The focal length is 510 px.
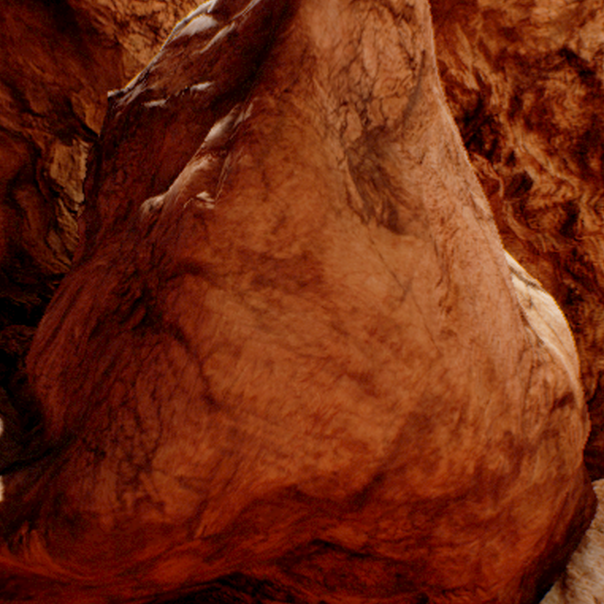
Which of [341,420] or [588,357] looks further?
[588,357]

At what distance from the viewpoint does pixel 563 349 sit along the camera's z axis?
26.7 ft

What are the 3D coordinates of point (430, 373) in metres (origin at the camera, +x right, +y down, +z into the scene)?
(1.14, 0.66, 4.94)

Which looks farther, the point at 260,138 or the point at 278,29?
the point at 278,29

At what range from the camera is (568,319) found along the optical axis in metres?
17.2

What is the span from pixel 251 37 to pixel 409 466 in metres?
4.83

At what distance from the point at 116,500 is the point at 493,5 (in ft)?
62.0

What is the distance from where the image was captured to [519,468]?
584 cm

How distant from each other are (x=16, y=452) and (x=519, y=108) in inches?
697

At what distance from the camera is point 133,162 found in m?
5.86

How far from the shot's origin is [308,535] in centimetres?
529

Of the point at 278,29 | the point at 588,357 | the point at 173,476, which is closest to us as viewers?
the point at 173,476

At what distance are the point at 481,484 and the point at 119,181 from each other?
16.9 ft

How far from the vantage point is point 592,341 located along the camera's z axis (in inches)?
663

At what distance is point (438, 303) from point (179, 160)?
3.05m

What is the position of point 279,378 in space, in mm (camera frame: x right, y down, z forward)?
(-195, 588, 3965)

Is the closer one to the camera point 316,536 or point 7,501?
point 7,501

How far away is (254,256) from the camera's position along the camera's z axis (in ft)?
13.6

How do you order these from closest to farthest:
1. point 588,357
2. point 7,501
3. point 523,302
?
point 7,501 < point 523,302 < point 588,357

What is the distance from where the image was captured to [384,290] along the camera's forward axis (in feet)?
15.3

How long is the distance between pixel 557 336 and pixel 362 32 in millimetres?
5307

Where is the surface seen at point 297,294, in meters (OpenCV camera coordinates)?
(-0.06, -0.07, 4.23)

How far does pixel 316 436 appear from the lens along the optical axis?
4.32m
